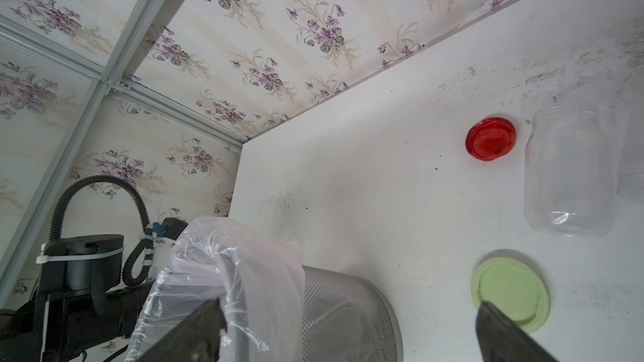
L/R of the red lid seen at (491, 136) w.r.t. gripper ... right
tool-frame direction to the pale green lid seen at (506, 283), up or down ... down
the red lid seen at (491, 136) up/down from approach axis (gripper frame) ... down 3.3 cm
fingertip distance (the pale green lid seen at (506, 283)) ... 30.0 cm
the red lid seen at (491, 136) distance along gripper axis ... 29.5 cm
